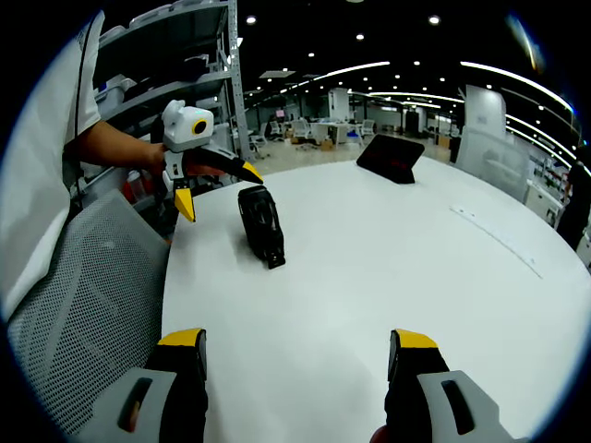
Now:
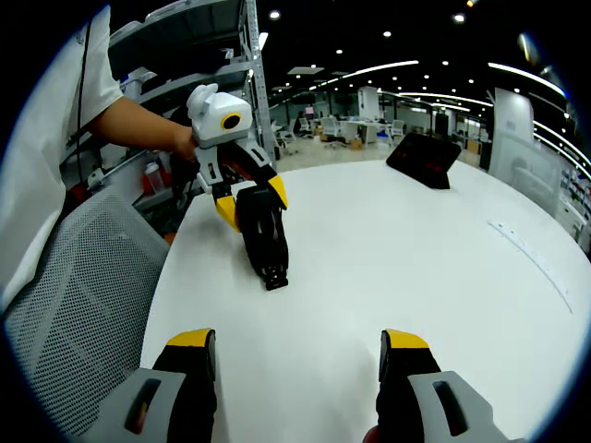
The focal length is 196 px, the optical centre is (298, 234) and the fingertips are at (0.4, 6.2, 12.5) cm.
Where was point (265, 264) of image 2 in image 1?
[265, 248]
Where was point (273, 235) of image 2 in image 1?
[272, 224]
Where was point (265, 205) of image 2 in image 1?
[264, 200]
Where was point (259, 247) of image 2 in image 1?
[261, 236]
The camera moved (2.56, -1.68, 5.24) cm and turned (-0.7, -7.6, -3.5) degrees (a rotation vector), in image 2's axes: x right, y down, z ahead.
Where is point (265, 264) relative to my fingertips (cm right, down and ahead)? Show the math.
Same point in image 1: (265, 248)
Lens distortion: small
Corrected for the turn = (265, 248) rotated by (0.7, 7.6, 3.5) degrees = (291, 244)
Parallax in x = 291 - 265 = 26 px
Pixels from centre = 291 - 298 = -7 px
Depth = (focal length * move right - pixels from centre * move ahead) / parallax = (196 * 2.56 - (-7) * 5.24) / 26 = (501.76 - (-36.68)) / 26 = 538.44 / 26 = 20.7 cm
Right of the camera = (x - centre x) * depth / focal length = (265 - 298) * 20.7 / 196 = -3.5 cm
Down from the camera = (y - centre y) * depth / focal length = (264 - 234) * 20.7 / 196 = 3.2 cm
From the fingertips = (right, down, depth) - fingertips = (-3.5, 3.2, 20.7) - (0.4, 6.2, 12.5) = (-3.9, -3.0, 8.2) cm
Between the fingers? no
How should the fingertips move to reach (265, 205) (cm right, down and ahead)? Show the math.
Same point in image 1: (264, 200)
Lens distortion: small
Corrected for the turn = (264, 200) rotated by (0.7, 7.6, 3.5) degrees = (292, 197)
Parallax in x = 292 - 265 = 27 px
Pixels from centre = 292 - 298 = -6 px
Depth = (focal length * move right - pixels from centre * move ahead) / parallax = (196 * 2.56 - (-6) * 5.24) / 27 = (501.76 - (-31.44)) / 27 = 533.2 / 27 = 19.7 cm
Right of the camera = (x - centre x) * depth / focal length = (265 - 298) * 19.7 / 196 = -3.3 cm
Down from the camera = (y - centre y) * depth / focal length = (205 - 234) * 19.7 / 196 = -2.9 cm
From the fingertips = (right, down, depth) - fingertips = (-3.3, -2.9, 19.7) - (0.4, 6.2, 12.5) = (-3.7, -9.1, 7.2) cm
Between the fingers? no
